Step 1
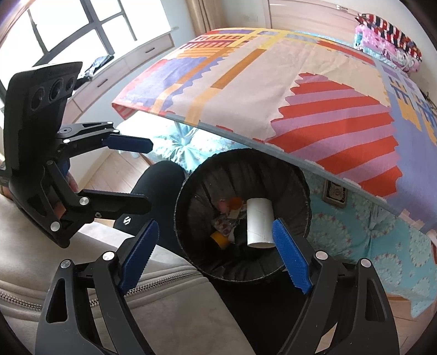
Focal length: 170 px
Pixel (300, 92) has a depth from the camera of 8 inches.
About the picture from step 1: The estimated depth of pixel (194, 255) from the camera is 11 inches.
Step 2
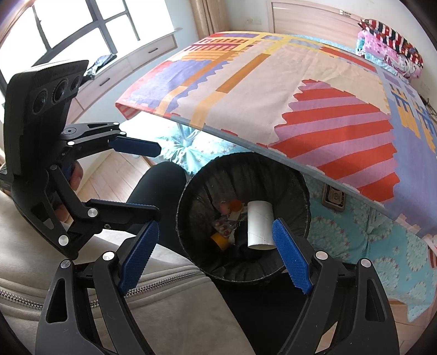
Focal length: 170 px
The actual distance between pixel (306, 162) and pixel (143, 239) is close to 7 inches.
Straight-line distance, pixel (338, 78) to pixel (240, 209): 15 inches.
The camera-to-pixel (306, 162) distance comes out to 7 inches.
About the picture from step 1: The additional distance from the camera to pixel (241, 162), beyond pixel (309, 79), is 4 inches.
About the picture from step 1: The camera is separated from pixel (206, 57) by 13 inches.
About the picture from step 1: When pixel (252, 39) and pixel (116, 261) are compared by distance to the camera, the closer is pixel (116, 261).
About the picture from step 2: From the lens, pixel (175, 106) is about 10 inches away.
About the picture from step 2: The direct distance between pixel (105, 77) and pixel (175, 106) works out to 52 inches.
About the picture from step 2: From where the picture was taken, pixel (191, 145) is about 23 inches away.
